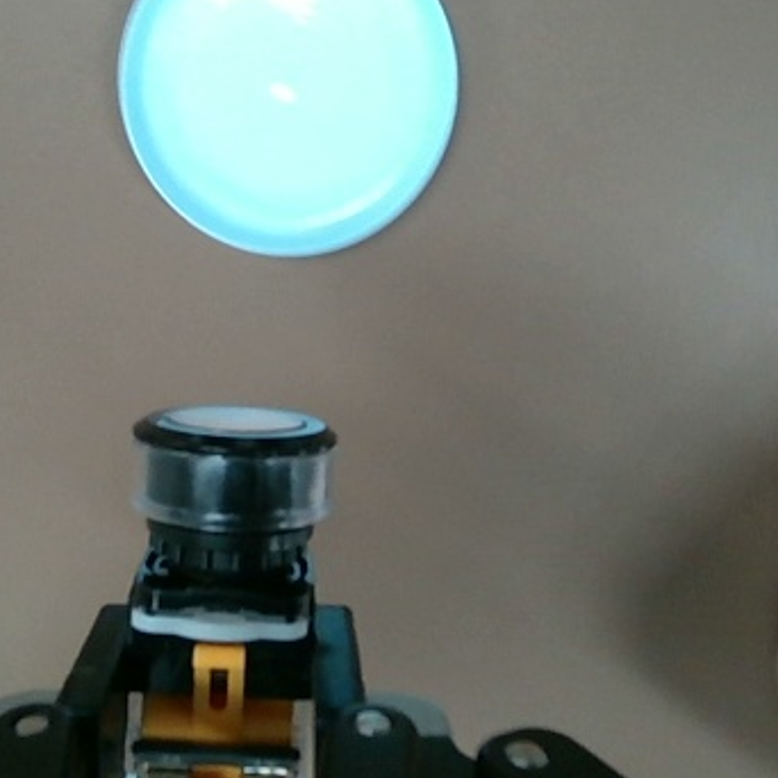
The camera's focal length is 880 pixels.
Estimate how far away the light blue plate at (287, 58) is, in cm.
48.6
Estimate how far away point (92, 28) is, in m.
0.500
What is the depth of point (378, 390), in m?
0.549
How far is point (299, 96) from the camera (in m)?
0.499
